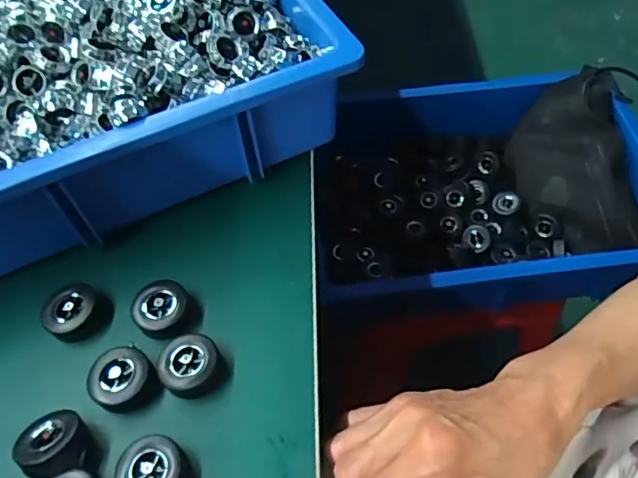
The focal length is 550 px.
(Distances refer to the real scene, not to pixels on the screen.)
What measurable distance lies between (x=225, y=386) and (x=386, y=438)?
105mm

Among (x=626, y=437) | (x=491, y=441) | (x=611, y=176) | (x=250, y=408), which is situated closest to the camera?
(x=491, y=441)

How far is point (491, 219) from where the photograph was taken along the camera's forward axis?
0.715m

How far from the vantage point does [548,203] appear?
2.265 ft

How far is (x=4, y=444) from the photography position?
0.333 meters

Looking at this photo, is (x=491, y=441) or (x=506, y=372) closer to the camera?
(x=491, y=441)

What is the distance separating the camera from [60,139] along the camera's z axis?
1.199 feet

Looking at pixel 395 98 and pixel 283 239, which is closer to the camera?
pixel 283 239

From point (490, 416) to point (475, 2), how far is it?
5.332 feet

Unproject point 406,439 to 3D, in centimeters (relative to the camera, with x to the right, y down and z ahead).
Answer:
(4.9, 11.2, 30.8)

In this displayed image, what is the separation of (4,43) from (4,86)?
34 mm

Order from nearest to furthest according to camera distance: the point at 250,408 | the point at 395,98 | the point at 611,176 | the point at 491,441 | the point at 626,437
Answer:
the point at 491,441, the point at 250,408, the point at 626,437, the point at 611,176, the point at 395,98

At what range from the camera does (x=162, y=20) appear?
388mm

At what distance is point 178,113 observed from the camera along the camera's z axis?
35.2 cm

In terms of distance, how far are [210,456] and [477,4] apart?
166.9 centimetres

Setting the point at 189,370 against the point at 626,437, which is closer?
the point at 189,370

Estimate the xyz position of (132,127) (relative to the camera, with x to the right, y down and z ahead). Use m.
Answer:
(-0.118, -0.070, 0.350)

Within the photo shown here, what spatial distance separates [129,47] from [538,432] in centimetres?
36.5

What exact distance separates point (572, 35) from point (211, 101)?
165.0 centimetres

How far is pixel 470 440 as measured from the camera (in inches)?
11.47

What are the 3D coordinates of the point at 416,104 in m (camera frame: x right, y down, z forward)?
(0.132, -0.182, 0.742)

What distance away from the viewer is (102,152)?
34.2 cm

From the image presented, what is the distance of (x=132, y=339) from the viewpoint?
0.368m
